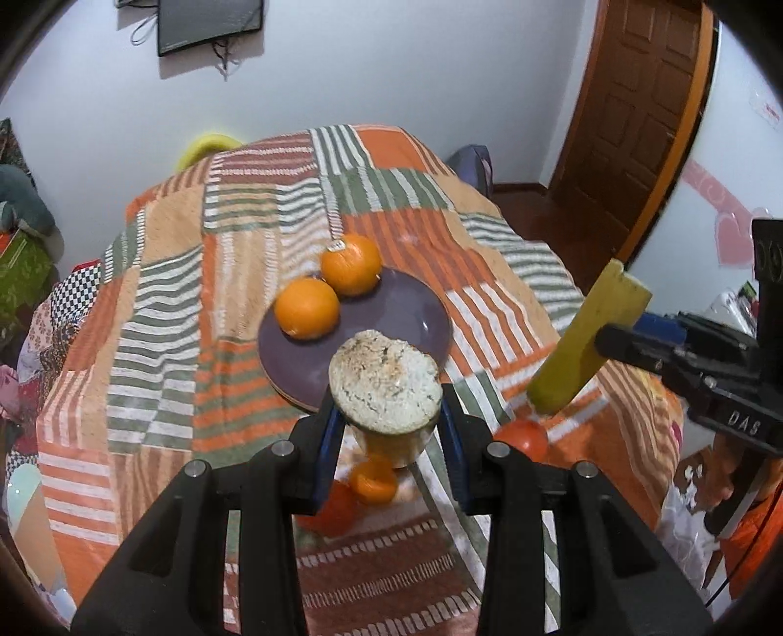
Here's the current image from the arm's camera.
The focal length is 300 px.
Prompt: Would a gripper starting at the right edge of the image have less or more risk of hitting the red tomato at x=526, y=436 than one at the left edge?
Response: more

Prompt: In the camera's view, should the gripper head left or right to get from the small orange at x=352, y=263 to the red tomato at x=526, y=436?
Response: right

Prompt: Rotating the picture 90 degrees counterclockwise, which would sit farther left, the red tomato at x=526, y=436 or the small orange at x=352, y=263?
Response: the small orange

